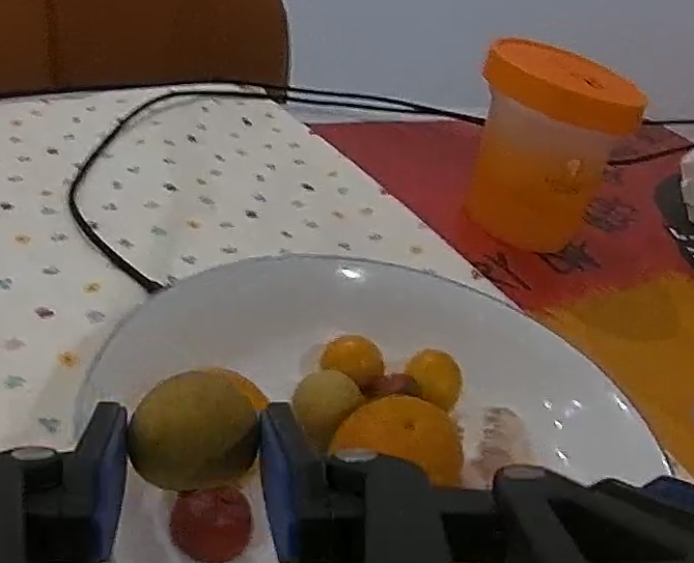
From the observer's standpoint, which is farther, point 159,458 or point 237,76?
point 237,76

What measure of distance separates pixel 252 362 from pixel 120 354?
5.9 cm

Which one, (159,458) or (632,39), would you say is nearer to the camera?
(159,458)

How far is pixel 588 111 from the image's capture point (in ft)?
1.353

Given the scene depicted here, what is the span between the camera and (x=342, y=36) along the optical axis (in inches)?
51.07

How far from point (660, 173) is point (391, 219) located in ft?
1.146

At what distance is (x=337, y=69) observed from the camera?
4.347 feet

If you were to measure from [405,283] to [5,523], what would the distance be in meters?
0.257

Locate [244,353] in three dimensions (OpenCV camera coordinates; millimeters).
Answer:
(-38, 27, 289)

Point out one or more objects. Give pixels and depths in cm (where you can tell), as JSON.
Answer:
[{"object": "black cable", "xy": [75, 196]}, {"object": "small red fruit", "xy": [209, 524], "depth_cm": 22.0}, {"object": "white plate", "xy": [258, 293], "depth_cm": 30.0}, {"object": "yellow-green round fruit", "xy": [193, 441], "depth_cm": 13.5}]

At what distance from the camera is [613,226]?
0.538 meters

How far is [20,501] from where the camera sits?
0.086m

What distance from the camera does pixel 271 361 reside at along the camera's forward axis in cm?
29.6

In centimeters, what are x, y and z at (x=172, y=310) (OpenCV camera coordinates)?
(-6.2, 1.1, 27.1)

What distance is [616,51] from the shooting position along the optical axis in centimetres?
88.7

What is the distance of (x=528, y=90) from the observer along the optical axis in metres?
0.419

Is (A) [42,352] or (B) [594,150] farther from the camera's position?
(B) [594,150]

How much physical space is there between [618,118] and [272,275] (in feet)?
0.775
